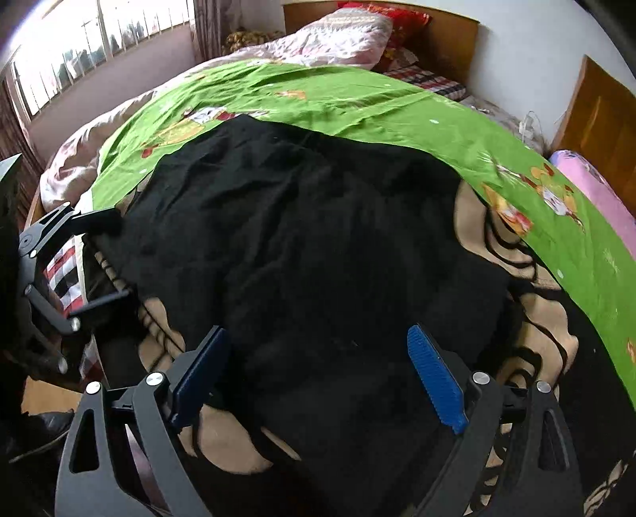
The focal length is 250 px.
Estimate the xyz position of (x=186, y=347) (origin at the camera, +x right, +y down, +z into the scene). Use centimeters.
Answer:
(-6.8, 4.3, 10.8)

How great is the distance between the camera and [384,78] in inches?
14.57

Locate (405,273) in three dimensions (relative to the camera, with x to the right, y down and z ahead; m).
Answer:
(0.046, 0.005, 0.127)

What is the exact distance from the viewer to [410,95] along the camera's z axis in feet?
1.049

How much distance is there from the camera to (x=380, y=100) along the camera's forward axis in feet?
0.966

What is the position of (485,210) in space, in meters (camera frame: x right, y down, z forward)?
(0.116, -0.037, 0.141)

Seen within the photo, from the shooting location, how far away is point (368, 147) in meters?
0.176

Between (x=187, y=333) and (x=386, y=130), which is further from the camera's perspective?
(x=386, y=130)

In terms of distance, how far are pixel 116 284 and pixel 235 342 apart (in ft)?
0.349

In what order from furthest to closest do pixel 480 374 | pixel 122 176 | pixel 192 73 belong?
pixel 192 73, pixel 122 176, pixel 480 374

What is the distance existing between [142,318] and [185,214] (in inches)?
2.97

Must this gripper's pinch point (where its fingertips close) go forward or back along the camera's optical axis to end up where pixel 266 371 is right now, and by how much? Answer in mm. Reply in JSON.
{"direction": "back", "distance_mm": 23}

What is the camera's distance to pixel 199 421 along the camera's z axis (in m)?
0.093

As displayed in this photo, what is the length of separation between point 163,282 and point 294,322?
0.084 m

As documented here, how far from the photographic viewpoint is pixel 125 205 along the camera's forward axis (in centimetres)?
17.5

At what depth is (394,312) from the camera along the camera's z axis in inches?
4.62

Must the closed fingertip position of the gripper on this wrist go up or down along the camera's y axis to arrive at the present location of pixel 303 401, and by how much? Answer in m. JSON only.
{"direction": "down", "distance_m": 0.025}

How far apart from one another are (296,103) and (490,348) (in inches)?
13.43

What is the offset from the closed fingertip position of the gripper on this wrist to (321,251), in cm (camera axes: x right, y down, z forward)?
(0.0, -4.3, 0.6)

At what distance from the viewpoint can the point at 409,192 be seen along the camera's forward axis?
6.13 inches

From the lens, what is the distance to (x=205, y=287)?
0.410ft

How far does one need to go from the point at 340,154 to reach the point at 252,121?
0.314 ft

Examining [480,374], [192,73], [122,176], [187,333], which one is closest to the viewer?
[480,374]

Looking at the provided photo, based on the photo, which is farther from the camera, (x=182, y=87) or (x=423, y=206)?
(x=182, y=87)

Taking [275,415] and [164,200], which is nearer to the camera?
[275,415]

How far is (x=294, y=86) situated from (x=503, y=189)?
0.348 meters

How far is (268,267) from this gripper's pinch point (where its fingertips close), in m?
0.045
